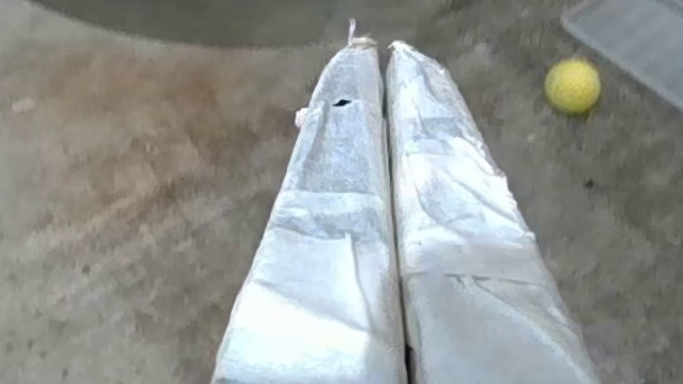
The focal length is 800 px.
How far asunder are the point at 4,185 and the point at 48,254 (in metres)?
0.11

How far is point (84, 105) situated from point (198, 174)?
177 mm

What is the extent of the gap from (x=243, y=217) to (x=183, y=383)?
0.630 ft

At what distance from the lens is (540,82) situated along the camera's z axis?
40.11 inches

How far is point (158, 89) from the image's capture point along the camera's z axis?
3.169 feet

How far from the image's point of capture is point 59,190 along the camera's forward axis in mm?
869

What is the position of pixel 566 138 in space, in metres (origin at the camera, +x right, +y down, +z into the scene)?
(0.270, -0.066, 0.967)

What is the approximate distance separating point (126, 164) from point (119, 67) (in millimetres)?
155

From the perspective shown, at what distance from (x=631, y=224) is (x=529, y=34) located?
0.31m

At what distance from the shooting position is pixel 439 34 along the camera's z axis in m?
1.06

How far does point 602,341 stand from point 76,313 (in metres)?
0.53

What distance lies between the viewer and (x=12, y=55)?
3.218 ft

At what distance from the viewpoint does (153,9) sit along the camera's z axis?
1047 mm

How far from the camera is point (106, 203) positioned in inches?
34.00

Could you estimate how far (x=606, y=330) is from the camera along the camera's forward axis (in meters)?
0.82

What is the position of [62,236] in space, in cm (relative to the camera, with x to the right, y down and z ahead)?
(-29.9, 4.7, 83.5)

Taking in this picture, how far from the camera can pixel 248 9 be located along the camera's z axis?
106.0 cm

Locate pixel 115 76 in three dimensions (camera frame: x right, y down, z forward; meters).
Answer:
(-0.287, -0.145, 0.971)
